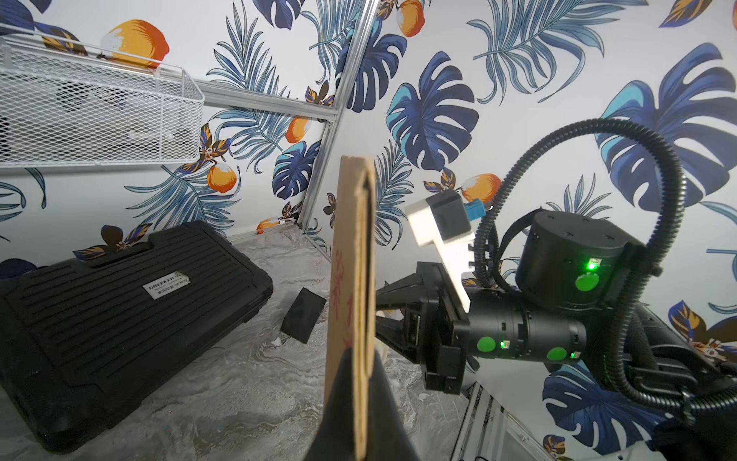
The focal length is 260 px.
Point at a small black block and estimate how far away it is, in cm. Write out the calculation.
Pixel: (303, 315)
Opposite edges: (289, 308), (316, 321)
Apparent size = sqrt((316 - 289)^2 + (321 - 308)^2) = 30 px
Physical size ≈ 6.9 cm
Distance from the camera = focal length * physical size / apparent size = 260 * 6.9 / 30 = 59.8 cm
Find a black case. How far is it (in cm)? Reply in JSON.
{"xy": [119, 311], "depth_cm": 42.5}
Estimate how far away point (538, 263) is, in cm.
21.6
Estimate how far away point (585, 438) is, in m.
0.562
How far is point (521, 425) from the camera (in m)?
0.641
